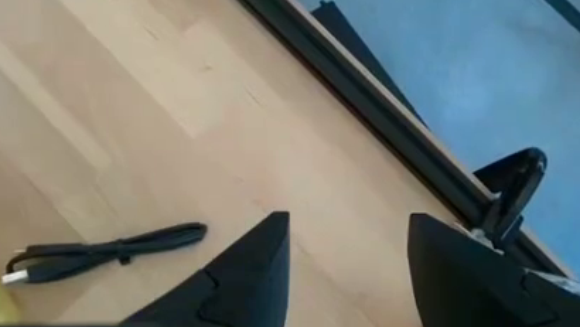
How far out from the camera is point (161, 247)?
294mm

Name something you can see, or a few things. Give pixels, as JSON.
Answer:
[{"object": "small black cable", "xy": [108, 252]}]

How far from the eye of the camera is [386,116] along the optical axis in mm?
338

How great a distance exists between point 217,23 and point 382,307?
238 mm

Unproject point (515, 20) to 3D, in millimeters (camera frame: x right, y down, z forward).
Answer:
(743, -470, 1461)

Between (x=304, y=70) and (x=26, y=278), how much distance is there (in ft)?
0.746

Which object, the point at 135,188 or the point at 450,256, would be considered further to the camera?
the point at 135,188

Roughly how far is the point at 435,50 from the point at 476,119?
0.804ft

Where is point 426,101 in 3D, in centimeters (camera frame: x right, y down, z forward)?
(40.1, -18.3, 132.5)

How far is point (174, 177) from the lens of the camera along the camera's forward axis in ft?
1.027

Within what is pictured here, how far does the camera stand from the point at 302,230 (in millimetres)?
318

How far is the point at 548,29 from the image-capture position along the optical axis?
1.476 metres

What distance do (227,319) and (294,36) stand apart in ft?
1.005

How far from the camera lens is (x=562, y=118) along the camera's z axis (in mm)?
1396

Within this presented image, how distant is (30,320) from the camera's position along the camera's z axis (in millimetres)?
278

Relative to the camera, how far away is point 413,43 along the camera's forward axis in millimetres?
1369

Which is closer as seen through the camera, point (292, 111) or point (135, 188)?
point (135, 188)

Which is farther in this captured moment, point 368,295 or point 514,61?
point 514,61
